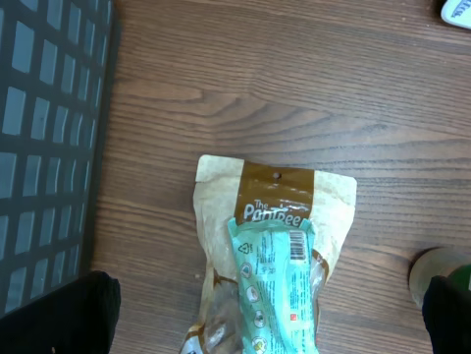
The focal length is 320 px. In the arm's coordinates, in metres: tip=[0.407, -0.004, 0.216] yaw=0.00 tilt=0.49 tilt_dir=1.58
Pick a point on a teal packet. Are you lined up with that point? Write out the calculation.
Teal packet: pixel (272, 245)
Going straight down, the gripper lands at: (267, 224)
Error right in the image: about 0.004 m
Error up in the image: about -0.016 m
Image right, in the arm's axes = (cos(yaw), sin(yaw)) = (cos(0.00), sin(0.00)) = (1.000, 0.000)
Image up, in the arm's axes = (-sin(yaw), cos(yaw)) = (0.000, 1.000)
Move = error right * image right + error up * image up = 0.004 * (1.000, 0.000) + (-0.016) * (0.000, 1.000) = (0.004, -0.016) m
Target = tip + move = (0.407, -0.004) + (0.004, -0.016) = (0.411, -0.020) m
Distance to move = sqrt(0.004^2 + (-0.016)^2) = 0.016 m
Lined up (within 0.02 m)? 0.016 < 0.02, so yes
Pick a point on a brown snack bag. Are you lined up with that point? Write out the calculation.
Brown snack bag: pixel (250, 192)
Going straight down, the gripper lands at: (267, 224)
Error right in the image: about -0.016 m
Error up in the image: about 0.028 m
Image right, in the arm's axes = (cos(yaw), sin(yaw)) = (cos(0.00), sin(0.00)) = (1.000, 0.000)
Image up, in the arm's axes = (-sin(yaw), cos(yaw)) = (0.000, 1.000)
Move = error right * image right + error up * image up = -0.016 * (1.000, 0.000) + 0.028 * (0.000, 1.000) = (-0.016, 0.028) m
Target = tip + move = (0.407, -0.004) + (-0.016, 0.028) = (0.391, 0.024) m
Distance to move = sqrt((-0.016)^2 + 0.028^2) = 0.032 m
Lined up (within 0.02 m)? 0.032 >= 0.02, so no
